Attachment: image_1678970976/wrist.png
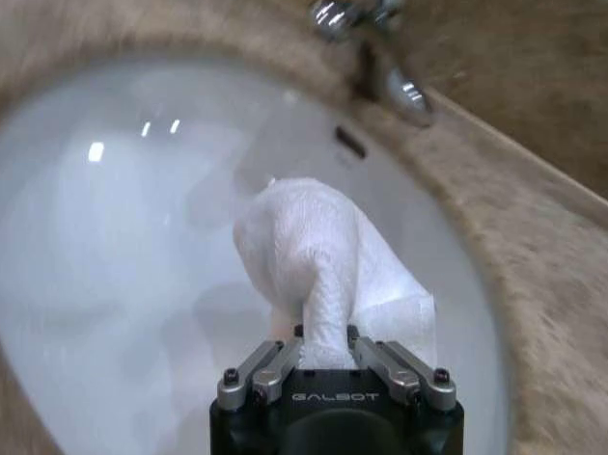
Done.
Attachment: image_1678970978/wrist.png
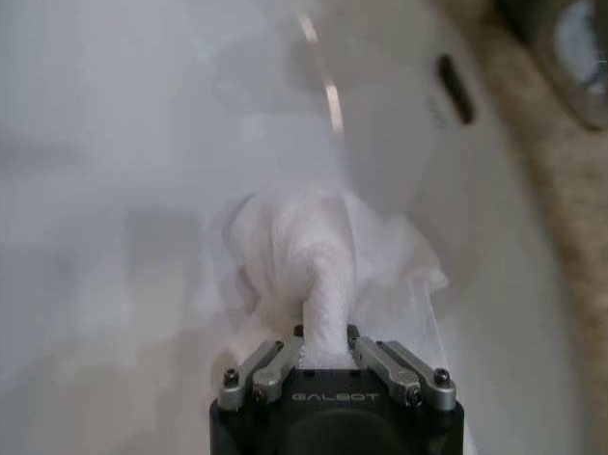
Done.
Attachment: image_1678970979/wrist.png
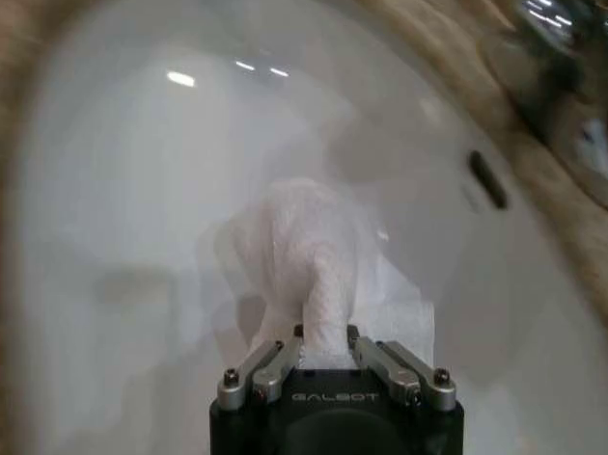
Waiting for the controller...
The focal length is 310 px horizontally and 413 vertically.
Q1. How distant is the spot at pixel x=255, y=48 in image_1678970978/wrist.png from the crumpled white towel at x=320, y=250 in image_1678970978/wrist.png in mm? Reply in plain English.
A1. ~203 millimeters

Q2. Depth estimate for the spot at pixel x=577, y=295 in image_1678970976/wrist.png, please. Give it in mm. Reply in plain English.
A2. Around 248 millimeters.

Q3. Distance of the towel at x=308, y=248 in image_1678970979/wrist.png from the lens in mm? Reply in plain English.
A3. Its depth is about 195 millimeters.

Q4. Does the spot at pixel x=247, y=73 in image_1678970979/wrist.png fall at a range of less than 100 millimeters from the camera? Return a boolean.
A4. false

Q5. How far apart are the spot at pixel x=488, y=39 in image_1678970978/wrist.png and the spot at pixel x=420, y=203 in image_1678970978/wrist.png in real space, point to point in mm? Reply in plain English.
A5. Looks like 107 millimeters.

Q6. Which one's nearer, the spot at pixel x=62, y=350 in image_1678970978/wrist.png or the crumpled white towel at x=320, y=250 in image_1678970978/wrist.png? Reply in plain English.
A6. The crumpled white towel at x=320, y=250 in image_1678970978/wrist.png is in front.

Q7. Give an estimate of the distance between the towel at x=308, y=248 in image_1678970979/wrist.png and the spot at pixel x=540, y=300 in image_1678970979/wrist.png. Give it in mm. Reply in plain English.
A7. approx 205 millimeters

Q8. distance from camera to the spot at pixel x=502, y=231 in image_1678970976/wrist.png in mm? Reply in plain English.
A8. 280 millimeters.

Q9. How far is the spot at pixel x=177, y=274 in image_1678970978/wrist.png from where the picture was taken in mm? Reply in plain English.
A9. 270 millimeters from the camera.

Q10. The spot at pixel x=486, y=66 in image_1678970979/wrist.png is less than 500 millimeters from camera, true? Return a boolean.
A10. true

